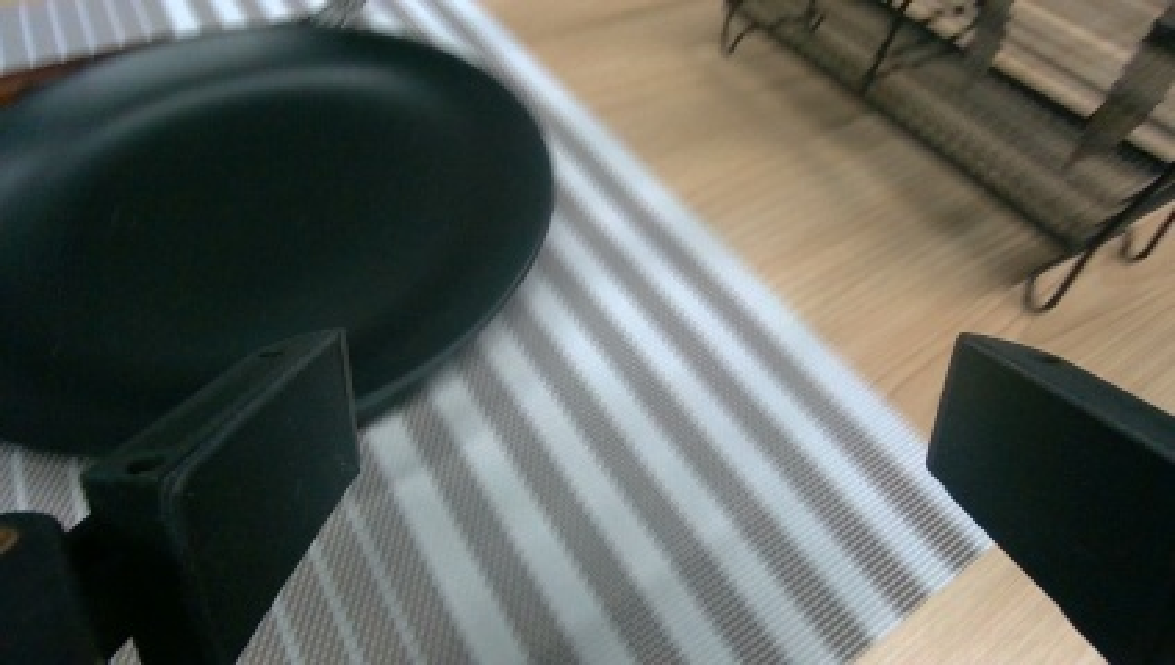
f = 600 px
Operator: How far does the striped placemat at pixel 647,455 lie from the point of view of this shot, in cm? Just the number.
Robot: 18.7
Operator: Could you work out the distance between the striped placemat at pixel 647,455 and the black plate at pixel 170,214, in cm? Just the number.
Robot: 19.7
